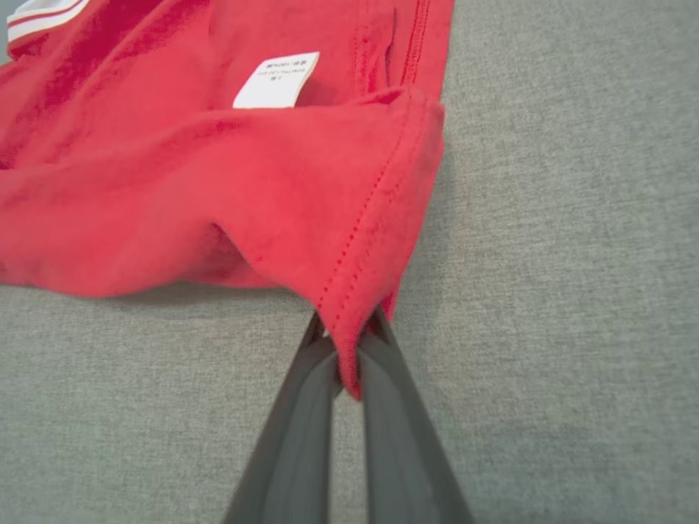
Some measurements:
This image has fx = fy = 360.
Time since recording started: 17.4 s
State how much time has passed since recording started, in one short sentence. 17.4 s have passed since recording started.
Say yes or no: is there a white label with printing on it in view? Yes, there is one.
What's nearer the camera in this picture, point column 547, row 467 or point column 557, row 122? point column 547, row 467
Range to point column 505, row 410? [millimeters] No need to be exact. 113 mm
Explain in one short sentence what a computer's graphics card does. A graphics card processes and renders images so they can be shown on a display.
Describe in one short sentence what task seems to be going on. A gripper seems to be handling a piece of clothing, perhaps to fold or move it.
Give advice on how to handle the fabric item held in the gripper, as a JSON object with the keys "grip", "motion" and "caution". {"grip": "pinch the hemmed edge firmly", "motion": "lift and move it slowly", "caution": "avoid pulling hard on the stitching"}
